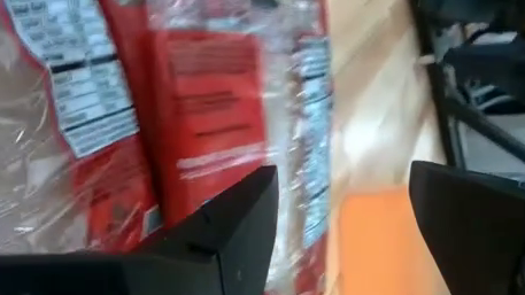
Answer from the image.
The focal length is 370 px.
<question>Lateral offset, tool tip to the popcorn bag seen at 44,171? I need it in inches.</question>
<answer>3.5 to the left</answer>
